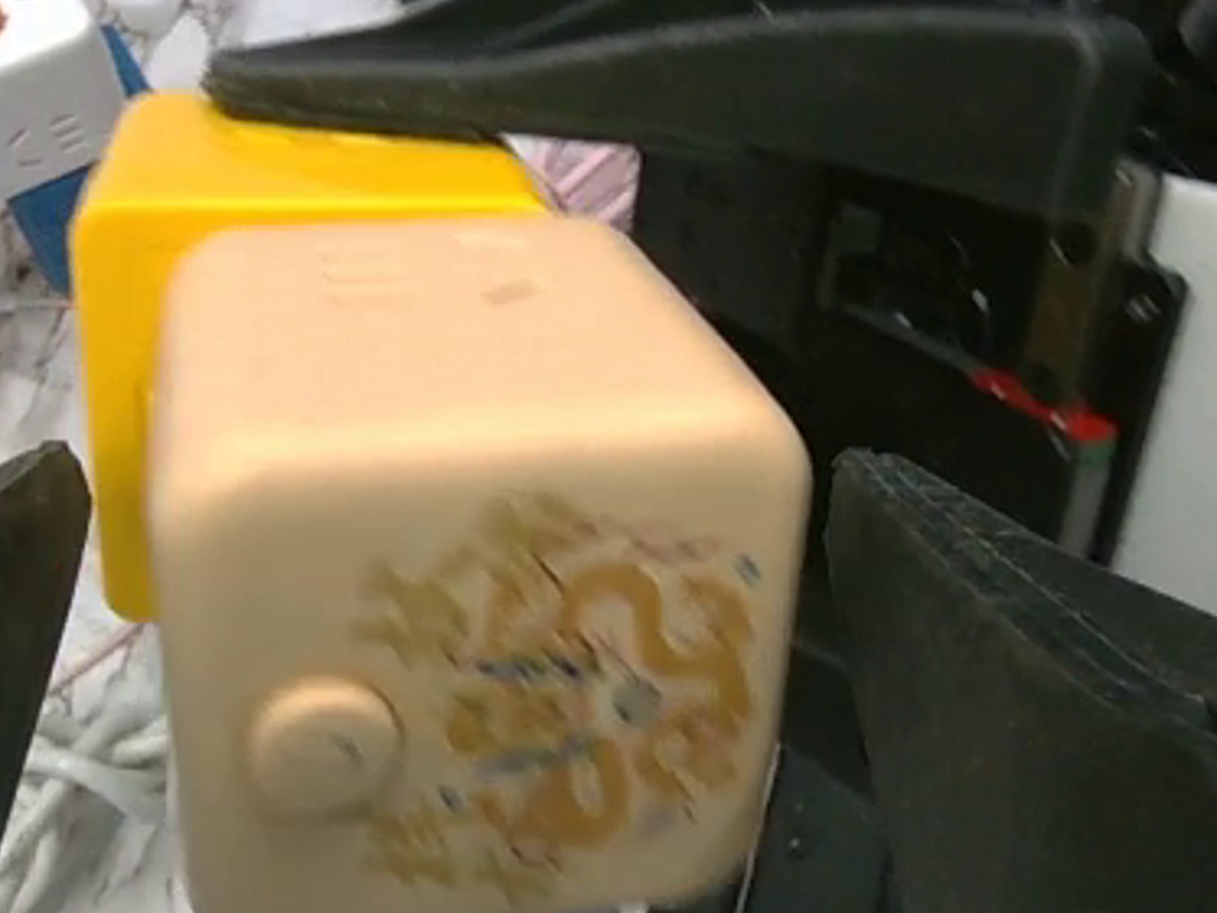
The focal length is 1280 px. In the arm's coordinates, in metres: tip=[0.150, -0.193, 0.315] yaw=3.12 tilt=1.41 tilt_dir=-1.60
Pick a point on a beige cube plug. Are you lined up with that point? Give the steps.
Beige cube plug: pixel (481, 503)
Spot straight below the gripper: (459, 486)
Error right in the picture ~ 0.000 m
Error up in the picture ~ -0.020 m
Picture right, in the arm's axes = (cos(yaw), sin(yaw)) = (cos(3.12), sin(3.12)) = (-1.000, 0.022)
Picture up, in the arm's axes = (-sin(yaw), cos(yaw)) = (-0.022, -1.000)
Move = error right * picture right + error up * picture up = 0.000 * (-1.000, 0.022) + (-0.020) * (-0.022, -1.000) = (0.000, 0.020) m
Goal = tip + move = (0.150, -0.193) + (0.000, 0.020) = (0.150, -0.173) m
Distance to move = sqrt(0.000**2 + 0.020**2) = 0.02000 m
Lined up (within 0.02 m)? 0.02000 >= 0.02, so no
